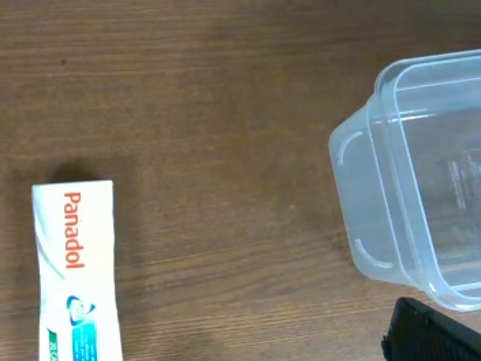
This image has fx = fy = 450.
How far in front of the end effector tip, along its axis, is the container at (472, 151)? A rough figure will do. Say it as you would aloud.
nine inches
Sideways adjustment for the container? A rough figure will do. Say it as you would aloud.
nine inches right
